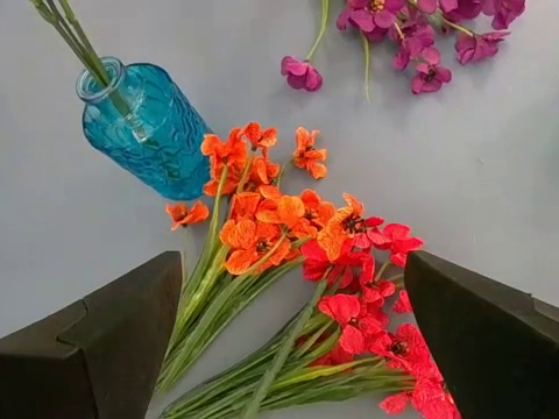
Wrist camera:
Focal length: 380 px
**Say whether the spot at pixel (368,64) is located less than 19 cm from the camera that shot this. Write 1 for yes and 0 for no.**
0

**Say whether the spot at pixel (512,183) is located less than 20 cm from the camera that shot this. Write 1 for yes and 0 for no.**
0

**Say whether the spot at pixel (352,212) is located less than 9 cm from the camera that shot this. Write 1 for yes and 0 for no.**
0

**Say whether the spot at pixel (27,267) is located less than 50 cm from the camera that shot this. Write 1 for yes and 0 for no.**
1

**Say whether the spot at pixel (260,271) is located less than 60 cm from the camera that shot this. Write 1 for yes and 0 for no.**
1

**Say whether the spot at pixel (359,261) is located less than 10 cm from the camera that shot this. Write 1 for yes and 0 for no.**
0

